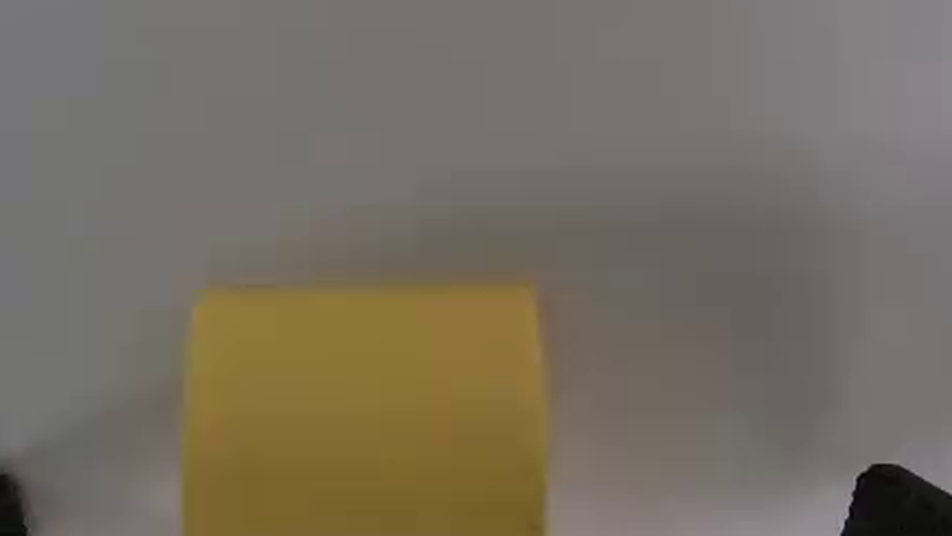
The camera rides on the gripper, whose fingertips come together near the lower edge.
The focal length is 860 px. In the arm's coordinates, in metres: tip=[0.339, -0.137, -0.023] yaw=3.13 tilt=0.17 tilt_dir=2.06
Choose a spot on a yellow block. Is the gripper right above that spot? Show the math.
Yellow block: at (366, 432)
Going straight down, the gripper lands at: (438, 519)
Offset right in the image ≈ -0.007 m
Offset up in the image ≈ 0.022 m
Image right, in the arm's axes = (cos(yaw), sin(yaw)) = (cos(3.13), sin(3.13)) = (-1.000, 0.012)
Image up, in the arm's axes = (-sin(yaw), cos(yaw)) = (-0.012, -1.000)
Move = offset right × image right + offset up × image up = -0.007 × (-1.000, 0.012) + 0.022 × (-0.012, -1.000) = (0.007, -0.022) m
New position = tip + move = (0.339, -0.137) + (0.007, -0.022) = (0.346, -0.159) m
Distance to move = √(0.007² + (-0.022)²) = 0.023 m
Lined up (within 0.02 m)? 0.023 ≥ 0.02, so no
